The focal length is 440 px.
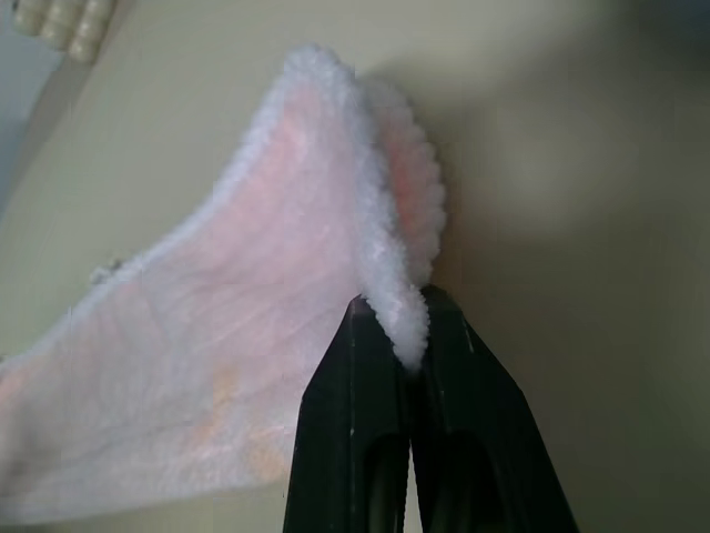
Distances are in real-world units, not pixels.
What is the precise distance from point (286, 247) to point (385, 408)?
0.239ft

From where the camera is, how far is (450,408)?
0.198 feet

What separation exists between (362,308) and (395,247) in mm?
12

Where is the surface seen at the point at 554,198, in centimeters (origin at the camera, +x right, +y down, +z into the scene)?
(4.5, -1.5, 9.6)

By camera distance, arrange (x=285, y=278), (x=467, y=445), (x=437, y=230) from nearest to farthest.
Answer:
1. (x=467, y=445)
2. (x=437, y=230)
3. (x=285, y=278)

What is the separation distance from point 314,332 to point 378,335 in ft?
0.15

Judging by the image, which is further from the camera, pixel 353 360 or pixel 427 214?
pixel 427 214

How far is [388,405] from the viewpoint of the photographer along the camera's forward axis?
61mm

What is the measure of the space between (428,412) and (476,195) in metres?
0.06

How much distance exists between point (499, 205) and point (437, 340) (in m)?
0.05

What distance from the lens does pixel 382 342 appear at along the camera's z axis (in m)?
0.07

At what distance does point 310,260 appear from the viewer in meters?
0.12

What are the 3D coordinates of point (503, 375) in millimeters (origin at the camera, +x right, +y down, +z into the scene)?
(23, 16, 64)

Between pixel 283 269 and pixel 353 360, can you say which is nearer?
pixel 353 360

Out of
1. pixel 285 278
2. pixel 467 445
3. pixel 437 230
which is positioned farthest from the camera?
pixel 285 278

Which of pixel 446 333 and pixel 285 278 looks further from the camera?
pixel 285 278

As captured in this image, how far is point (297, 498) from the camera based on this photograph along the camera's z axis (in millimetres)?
55

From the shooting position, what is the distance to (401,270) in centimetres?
7.5

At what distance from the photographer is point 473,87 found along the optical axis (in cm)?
11.3

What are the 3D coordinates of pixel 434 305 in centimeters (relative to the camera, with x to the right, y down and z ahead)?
(1.4, 0.7, 7.3)

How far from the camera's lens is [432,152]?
0.11 meters

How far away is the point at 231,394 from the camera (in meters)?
0.13
